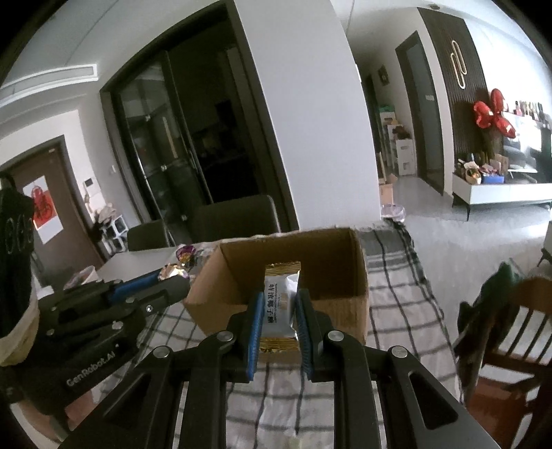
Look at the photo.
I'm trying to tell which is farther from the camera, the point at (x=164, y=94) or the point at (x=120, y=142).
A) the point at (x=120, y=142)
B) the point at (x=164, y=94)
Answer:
A) the point at (x=120, y=142)
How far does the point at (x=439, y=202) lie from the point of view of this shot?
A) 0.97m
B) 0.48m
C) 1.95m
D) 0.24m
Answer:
C) 1.95m
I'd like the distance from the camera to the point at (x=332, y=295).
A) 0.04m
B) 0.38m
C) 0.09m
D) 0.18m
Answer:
B) 0.38m
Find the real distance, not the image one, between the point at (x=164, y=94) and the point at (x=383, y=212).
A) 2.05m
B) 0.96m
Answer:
A) 2.05m
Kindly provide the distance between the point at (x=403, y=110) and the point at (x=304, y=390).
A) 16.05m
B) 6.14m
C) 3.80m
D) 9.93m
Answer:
C) 3.80m
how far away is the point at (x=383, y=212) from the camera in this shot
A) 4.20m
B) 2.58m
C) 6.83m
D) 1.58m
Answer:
D) 1.58m
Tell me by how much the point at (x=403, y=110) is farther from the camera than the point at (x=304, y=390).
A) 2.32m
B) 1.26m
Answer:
A) 2.32m
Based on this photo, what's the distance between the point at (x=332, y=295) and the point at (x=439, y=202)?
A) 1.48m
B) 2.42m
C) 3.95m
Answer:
B) 2.42m
